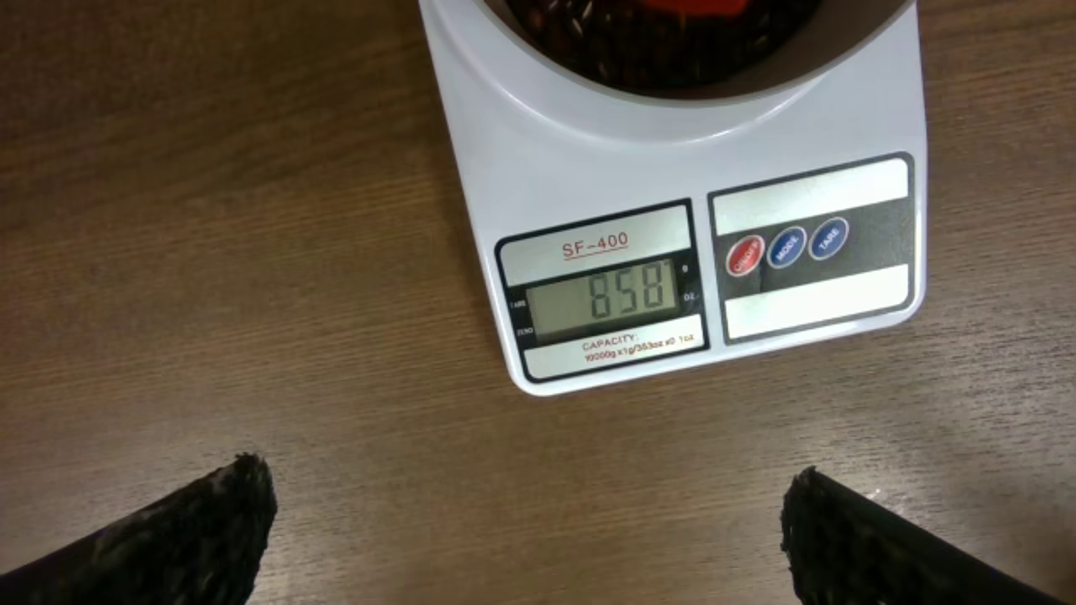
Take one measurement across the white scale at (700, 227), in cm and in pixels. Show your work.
Actual size ~ 15.5 cm
Edge pixels: (466, 197), (925, 197)
Size in pixels = 925 - 466 = 459 px
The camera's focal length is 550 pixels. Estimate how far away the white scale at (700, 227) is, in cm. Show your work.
Distance = focal length * actual size / size in pixels = 550 * 15.5 / 459 = 18.6 cm
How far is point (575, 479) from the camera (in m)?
0.227
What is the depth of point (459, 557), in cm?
23.4
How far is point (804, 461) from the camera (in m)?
0.222
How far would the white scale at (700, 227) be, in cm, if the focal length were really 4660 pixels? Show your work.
Distance = focal length * actual size / size in pixels = 4660 * 15.5 / 459 = 157.4 cm
